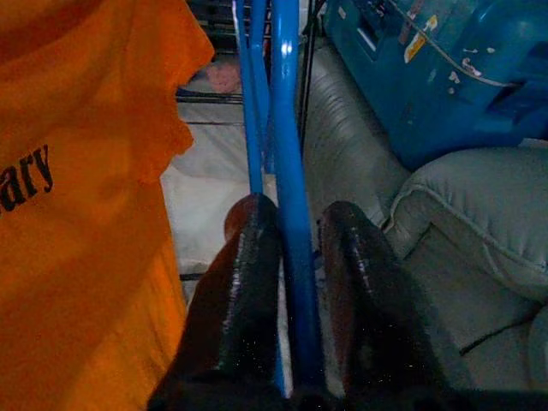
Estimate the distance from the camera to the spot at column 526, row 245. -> About 344 millimetres
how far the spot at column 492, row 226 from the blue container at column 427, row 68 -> About 244 millimetres
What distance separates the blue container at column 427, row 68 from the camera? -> About 486 millimetres
